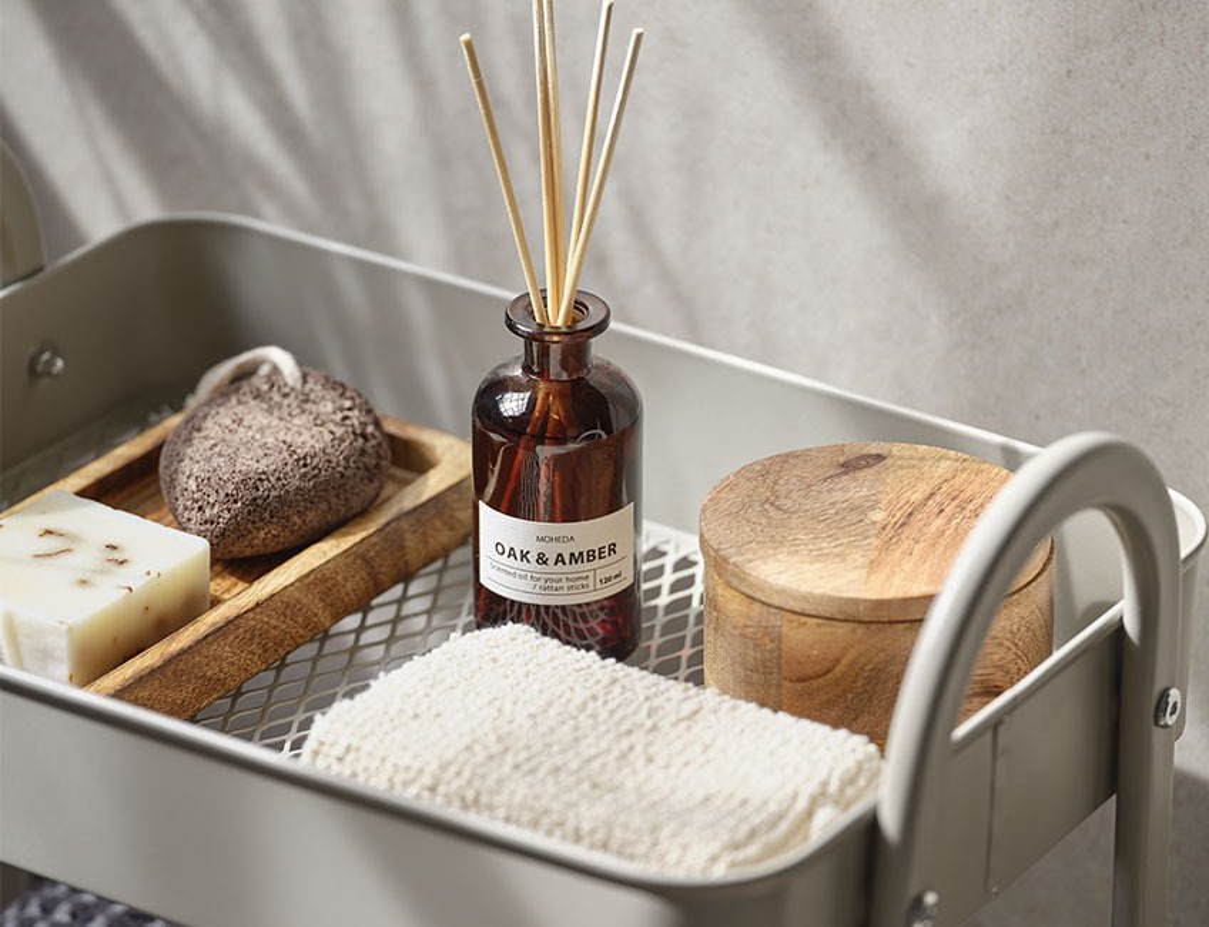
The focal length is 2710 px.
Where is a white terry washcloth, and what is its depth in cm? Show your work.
Position in the image: (593, 753)
Edge pixels: (328, 710), (871, 792)
Size in the image = √((871 - 328)² + (792 - 710)²) = 549 px
Real size ≈ 15.9 cm
Depth = focal length · real size / size in the image = 2710 · 15.9 / 549 = 78.5 cm
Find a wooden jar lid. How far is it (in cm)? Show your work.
Position in the image: (849, 526)
Edge pixels: (700, 541), (1048, 544)
Size in the image = √((1048 - 700)² + (544 - 541)²) = 348 px
Real size ≈ 11.0 cm
Depth = focal length · real size / size in the image = 2710 · 11.0 / 348 = 85.7 cm
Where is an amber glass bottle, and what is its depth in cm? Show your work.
Position in the image: (559, 485)
Edge pixels: (528, 297), (568, 642)
Size in the image = √((568 - 528)² + (642 - 297)²) = 347 px
Real size ≈ 11.4 cm
Depth = focal length · real size / size in the image = 2710 · 11.4 / 347 = 89.0 cm
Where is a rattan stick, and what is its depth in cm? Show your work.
Position in the image: (598, 180)
Edge pixels: (561, 323), (640, 29)
Size in the image = √((640 - 561)² + (323 - 29)²) = 304 px
Real size ≈ 9.8 cm
Depth = focal length · real size / size in the image = 2710 · 9.8 / 304 = 87.4 cm
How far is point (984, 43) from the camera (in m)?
0.983
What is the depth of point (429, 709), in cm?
80.3
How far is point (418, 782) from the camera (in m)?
0.782
